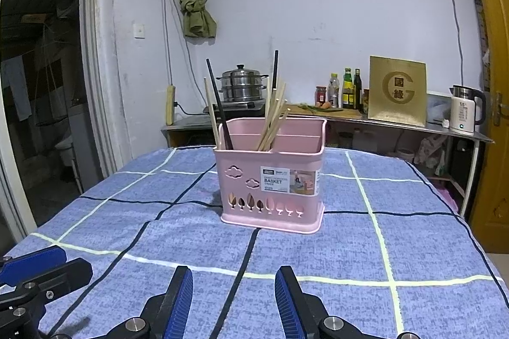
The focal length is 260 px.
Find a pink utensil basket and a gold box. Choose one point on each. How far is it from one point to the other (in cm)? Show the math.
Pink utensil basket: at (270, 190), depth ~ 34.2 cm
Gold box: at (396, 81), depth ~ 92.1 cm
Difference across the image ~ 88.5 cm
Depth difference = 92.1 - 34.2 = 57.9 cm
Total distance = sqrt(difference across the image**2 + depth difference**2) = sqrt(88.5**2 + 57.9**2) = 105.8 cm
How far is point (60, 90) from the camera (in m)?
2.353
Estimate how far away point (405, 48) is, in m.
1.125
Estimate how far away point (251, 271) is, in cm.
28.7
